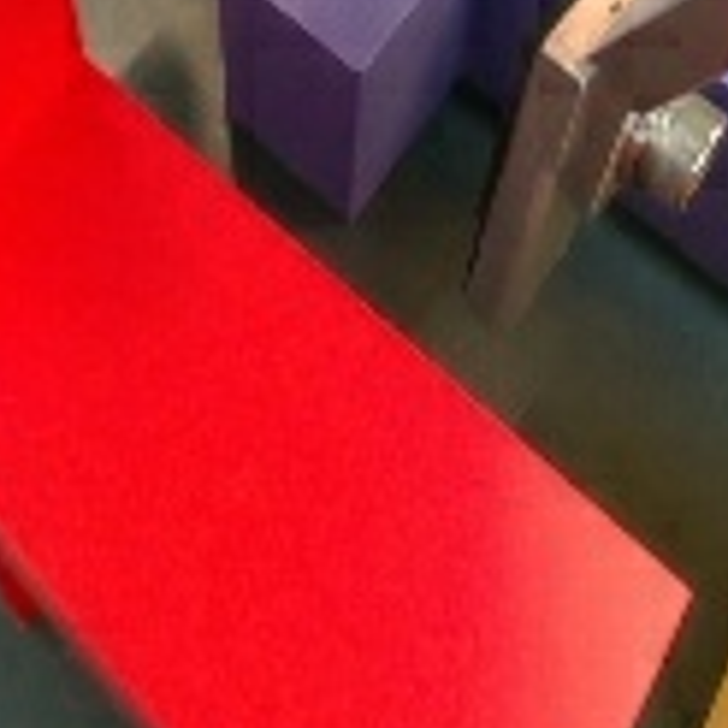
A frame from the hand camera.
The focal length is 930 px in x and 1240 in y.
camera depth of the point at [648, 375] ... 156 millimeters.
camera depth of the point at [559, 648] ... 69 millimeters.
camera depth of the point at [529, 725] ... 67 millimeters.
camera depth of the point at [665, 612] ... 71 millimeters.
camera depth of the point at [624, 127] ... 121 millimeters.
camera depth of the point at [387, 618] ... 69 millimeters.
